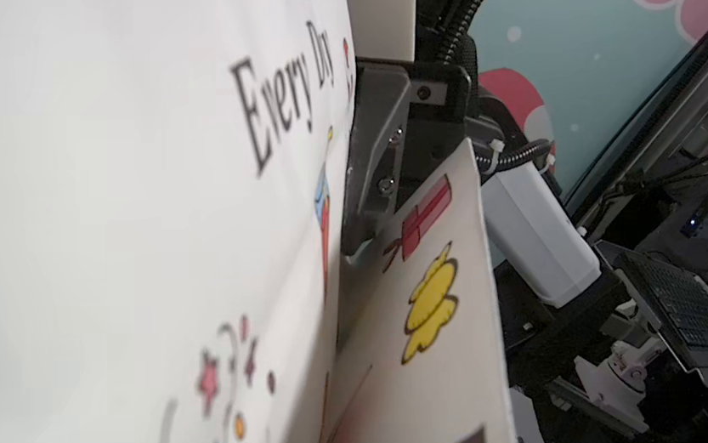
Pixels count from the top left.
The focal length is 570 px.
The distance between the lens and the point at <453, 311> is 11.5 centimeters.
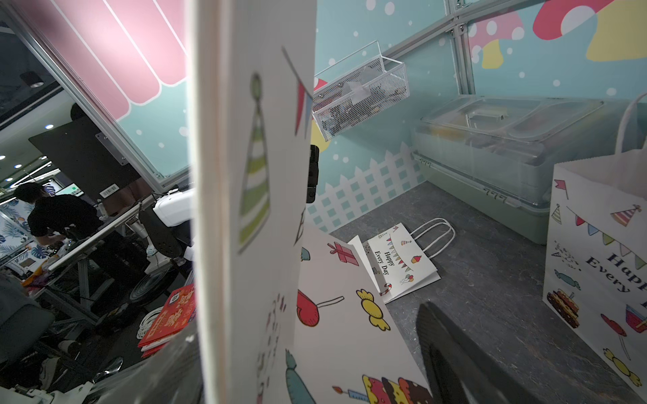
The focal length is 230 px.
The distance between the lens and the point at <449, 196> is 69.9 centimeters.
